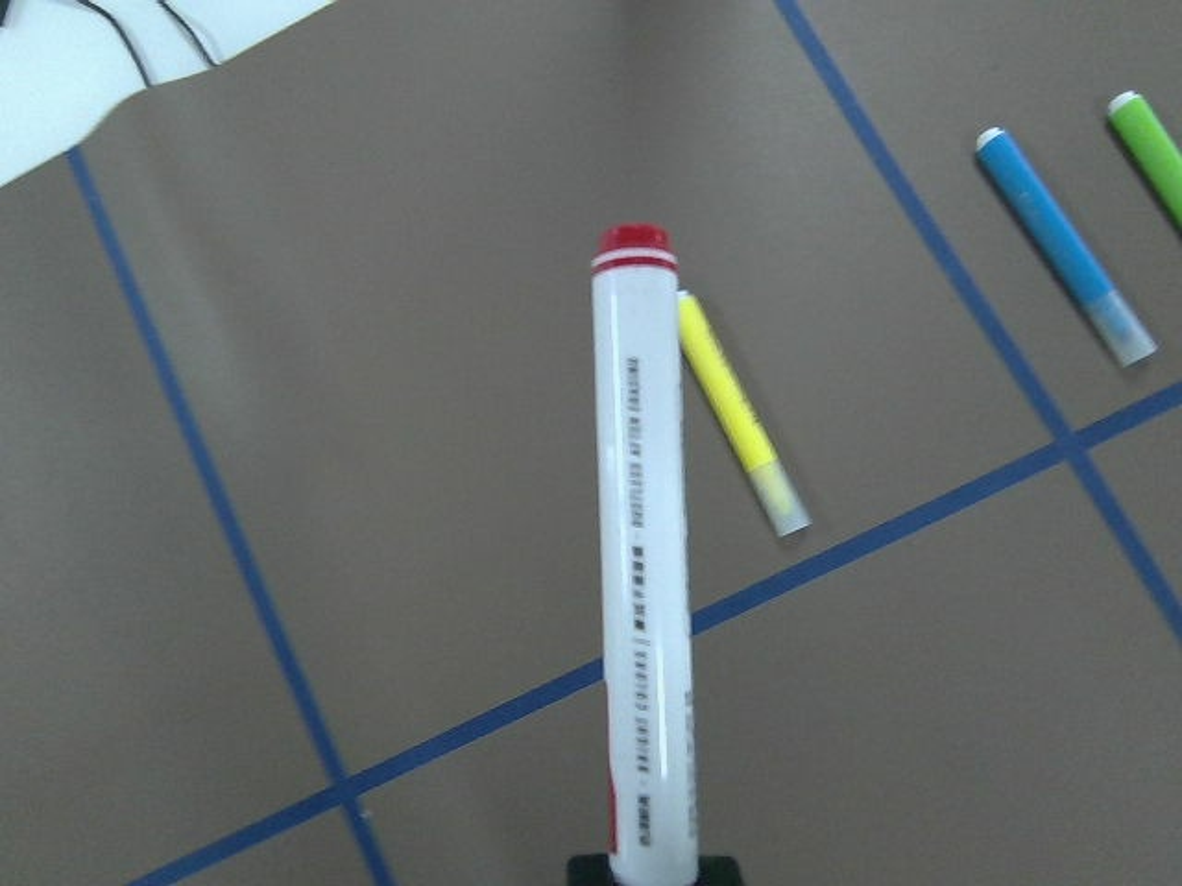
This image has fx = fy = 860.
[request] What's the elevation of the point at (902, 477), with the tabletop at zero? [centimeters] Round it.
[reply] 0 centimeters.
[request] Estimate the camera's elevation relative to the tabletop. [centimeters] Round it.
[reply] 43 centimeters.
